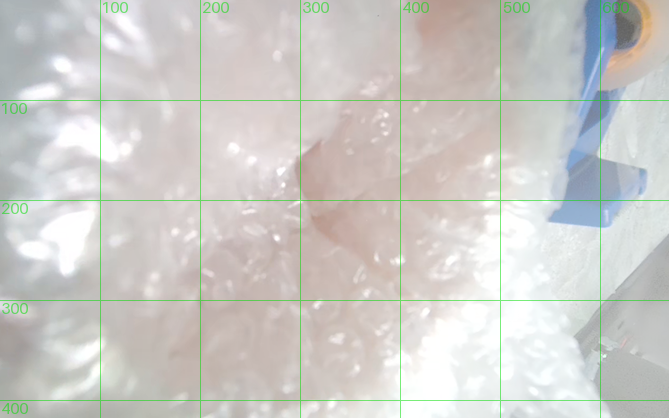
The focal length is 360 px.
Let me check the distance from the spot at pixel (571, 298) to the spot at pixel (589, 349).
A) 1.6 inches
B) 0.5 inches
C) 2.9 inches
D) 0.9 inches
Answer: C
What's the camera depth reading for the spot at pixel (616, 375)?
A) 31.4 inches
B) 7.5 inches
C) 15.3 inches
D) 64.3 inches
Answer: C
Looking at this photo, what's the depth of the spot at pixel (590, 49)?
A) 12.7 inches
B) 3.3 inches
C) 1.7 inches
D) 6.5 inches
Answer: D
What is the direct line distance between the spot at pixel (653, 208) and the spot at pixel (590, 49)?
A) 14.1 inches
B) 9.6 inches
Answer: A
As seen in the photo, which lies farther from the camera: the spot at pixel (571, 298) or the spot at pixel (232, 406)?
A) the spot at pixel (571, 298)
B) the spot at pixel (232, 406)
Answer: A
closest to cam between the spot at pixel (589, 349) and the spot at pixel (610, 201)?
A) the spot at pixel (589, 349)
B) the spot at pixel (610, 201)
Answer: B
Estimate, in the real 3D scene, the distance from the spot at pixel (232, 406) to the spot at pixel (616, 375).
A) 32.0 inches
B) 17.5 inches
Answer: B
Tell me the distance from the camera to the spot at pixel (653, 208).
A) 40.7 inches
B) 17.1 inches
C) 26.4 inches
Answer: B
